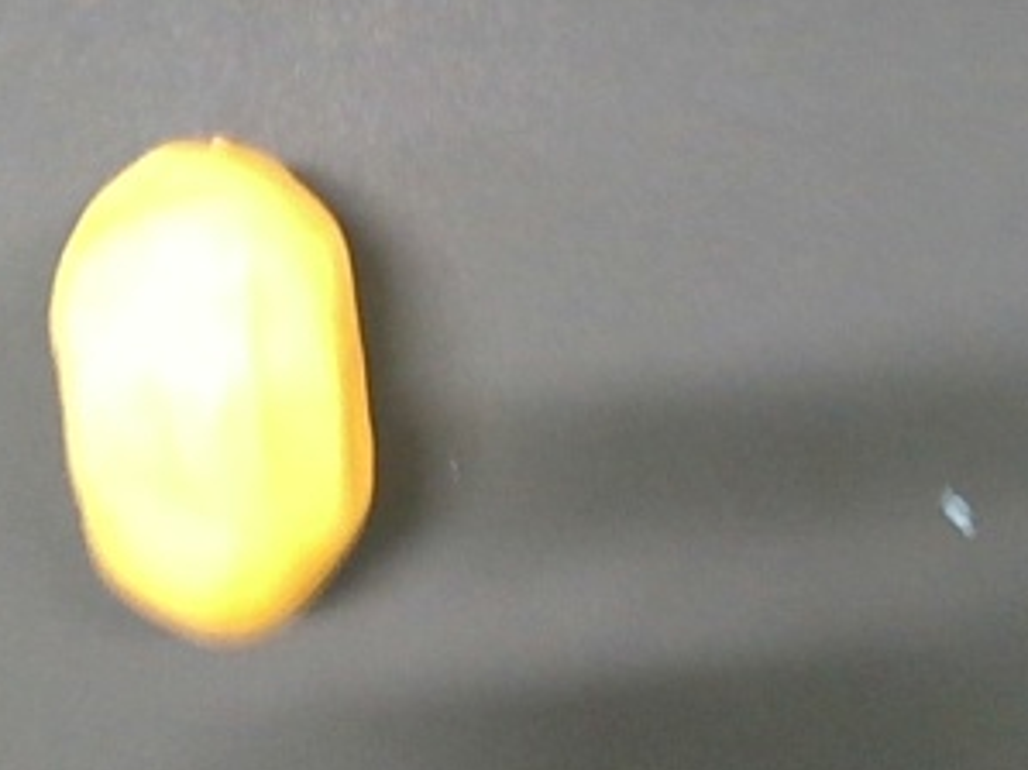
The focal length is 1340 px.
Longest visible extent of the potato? About 0.095 m.
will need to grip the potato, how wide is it About 0.055 m.
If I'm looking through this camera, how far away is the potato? About 0.233 m.
